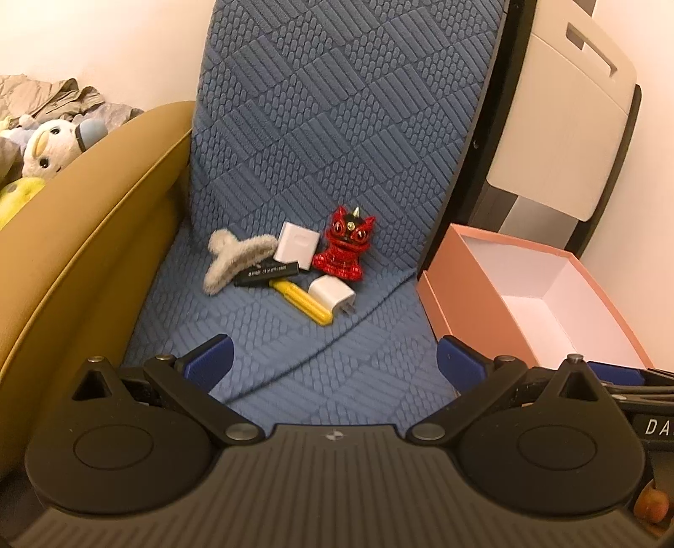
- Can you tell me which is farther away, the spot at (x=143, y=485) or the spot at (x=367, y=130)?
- The spot at (x=367, y=130).
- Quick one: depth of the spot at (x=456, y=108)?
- 37.2 cm.
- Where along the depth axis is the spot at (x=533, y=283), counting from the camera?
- 51.9 cm.
